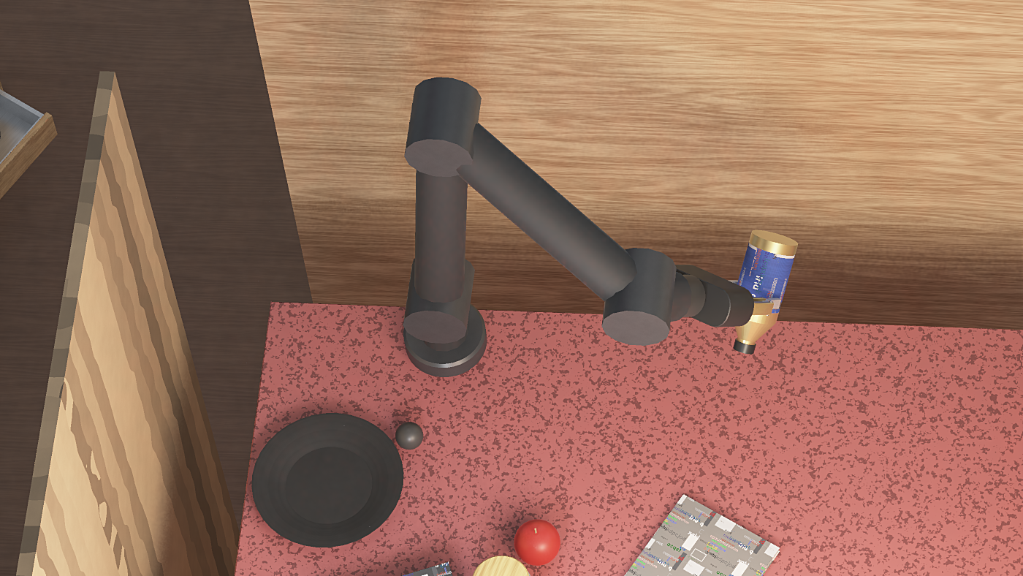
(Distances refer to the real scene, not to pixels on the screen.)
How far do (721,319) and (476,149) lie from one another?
42.2 cm

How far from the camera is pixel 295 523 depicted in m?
5.349

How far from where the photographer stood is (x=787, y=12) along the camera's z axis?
5.248m

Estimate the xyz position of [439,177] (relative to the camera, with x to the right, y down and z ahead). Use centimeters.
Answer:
(-9.5, -14.6, 505.3)

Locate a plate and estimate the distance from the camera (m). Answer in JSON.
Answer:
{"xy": [327, 480], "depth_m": 5.387}

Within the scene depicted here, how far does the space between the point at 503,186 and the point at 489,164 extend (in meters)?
0.035

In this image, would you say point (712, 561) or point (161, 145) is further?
point (161, 145)

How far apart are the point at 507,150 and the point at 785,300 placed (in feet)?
3.308

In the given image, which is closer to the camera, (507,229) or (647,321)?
(647,321)

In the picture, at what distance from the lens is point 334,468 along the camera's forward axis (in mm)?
5397

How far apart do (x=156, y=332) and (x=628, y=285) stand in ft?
2.553

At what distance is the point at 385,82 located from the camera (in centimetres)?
547.8

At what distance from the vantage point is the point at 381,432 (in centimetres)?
540.3

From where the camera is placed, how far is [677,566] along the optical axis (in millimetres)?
5273

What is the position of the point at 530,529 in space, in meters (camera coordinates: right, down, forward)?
(0.027, 0.333, 5.264)

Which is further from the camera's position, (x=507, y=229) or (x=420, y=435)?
(x=507, y=229)

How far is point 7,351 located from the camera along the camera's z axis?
6546 millimetres

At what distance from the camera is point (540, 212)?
500.9 centimetres
